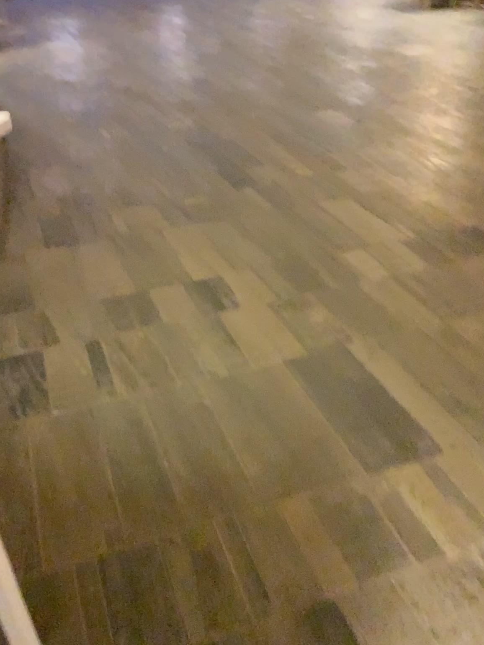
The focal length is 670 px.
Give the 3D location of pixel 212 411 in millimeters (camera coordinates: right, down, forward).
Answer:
(-96, 282, 2144)

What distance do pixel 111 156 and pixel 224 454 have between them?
3120mm

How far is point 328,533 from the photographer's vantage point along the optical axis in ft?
5.61

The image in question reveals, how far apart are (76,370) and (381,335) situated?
1.12 metres

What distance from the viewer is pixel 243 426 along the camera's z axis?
2075mm

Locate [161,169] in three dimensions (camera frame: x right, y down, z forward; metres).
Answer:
(-0.52, -0.99, 4.31)

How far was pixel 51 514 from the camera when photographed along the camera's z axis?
69.8 inches

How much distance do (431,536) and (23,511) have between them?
1.05m

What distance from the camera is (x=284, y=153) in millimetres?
4501

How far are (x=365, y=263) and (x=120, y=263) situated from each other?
3.68ft

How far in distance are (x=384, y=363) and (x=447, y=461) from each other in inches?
19.8

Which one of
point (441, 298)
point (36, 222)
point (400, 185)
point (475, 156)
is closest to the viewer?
point (441, 298)

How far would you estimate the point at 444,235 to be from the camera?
3299 millimetres

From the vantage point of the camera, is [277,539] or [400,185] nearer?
[277,539]

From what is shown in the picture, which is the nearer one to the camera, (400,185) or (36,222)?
(36,222)

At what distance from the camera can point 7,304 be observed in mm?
2779

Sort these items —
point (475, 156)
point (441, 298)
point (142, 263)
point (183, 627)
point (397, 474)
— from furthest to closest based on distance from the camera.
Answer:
point (475, 156), point (142, 263), point (441, 298), point (397, 474), point (183, 627)

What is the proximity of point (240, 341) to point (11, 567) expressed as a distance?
1163mm

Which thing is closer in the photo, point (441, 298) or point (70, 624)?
point (70, 624)

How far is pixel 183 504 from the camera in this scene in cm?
180

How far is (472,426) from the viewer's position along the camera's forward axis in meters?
2.05

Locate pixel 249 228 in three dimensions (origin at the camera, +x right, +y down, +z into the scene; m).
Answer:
(0.04, -0.48, 3.41)

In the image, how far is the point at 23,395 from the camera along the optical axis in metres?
2.24
